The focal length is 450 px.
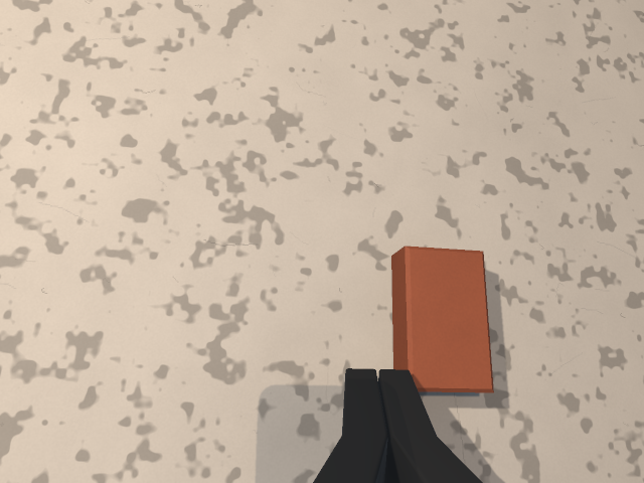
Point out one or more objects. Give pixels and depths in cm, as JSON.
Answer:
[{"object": "block", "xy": [442, 319], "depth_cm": 14.6}]

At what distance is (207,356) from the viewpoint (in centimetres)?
14.8

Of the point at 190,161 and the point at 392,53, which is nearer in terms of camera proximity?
the point at 190,161

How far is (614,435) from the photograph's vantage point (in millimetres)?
163

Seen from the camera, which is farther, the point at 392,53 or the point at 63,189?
the point at 392,53

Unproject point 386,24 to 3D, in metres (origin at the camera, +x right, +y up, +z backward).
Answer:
(0.028, 0.093, -0.194)

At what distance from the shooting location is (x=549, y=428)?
0.160m

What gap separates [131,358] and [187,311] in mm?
22

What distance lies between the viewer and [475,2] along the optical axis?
0.205m

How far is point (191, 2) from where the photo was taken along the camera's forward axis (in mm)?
181

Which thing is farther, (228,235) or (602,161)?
(602,161)

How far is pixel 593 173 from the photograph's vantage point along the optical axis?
7.54 inches

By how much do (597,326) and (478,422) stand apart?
62 millimetres

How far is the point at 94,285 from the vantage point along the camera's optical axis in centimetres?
14.8

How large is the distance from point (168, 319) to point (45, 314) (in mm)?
37

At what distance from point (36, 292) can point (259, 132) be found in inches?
3.64

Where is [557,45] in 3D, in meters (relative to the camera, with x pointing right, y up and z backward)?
(0.108, 0.089, -0.207)

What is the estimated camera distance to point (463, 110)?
189 mm
